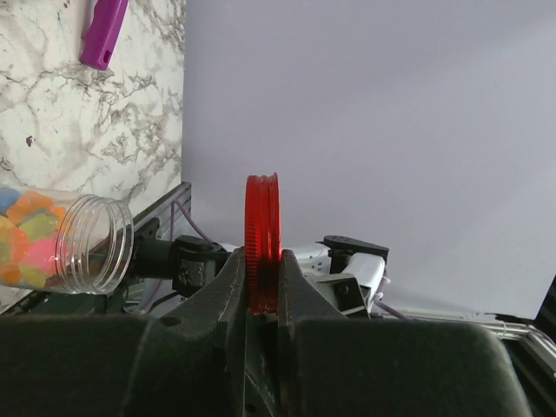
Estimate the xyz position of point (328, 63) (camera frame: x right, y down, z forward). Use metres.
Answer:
(0.101, -0.313, 0.712)

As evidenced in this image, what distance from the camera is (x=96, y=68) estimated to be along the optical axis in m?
0.36

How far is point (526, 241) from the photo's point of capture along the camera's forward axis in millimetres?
826

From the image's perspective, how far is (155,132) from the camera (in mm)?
584

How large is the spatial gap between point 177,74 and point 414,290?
2.491ft

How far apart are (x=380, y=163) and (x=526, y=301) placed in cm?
55.2

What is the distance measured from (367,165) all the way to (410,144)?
10.5cm

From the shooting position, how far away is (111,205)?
22.3 centimetres

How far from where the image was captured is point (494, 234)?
0.82m

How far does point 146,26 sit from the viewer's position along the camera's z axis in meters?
0.50

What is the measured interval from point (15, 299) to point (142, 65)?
361 mm

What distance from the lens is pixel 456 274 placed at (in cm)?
86.3

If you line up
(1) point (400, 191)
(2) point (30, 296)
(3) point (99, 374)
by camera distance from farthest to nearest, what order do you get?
(1) point (400, 191), (2) point (30, 296), (3) point (99, 374)

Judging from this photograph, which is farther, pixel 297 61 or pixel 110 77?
pixel 297 61

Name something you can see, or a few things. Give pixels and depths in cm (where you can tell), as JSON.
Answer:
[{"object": "clear open jar", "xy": [60, 251]}, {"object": "red lid", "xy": [262, 234], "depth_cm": 12.6}]

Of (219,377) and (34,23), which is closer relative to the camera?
(219,377)

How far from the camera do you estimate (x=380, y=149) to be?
2.510ft

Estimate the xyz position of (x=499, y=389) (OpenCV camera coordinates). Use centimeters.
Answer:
(2.0, 1.6, 3.0)
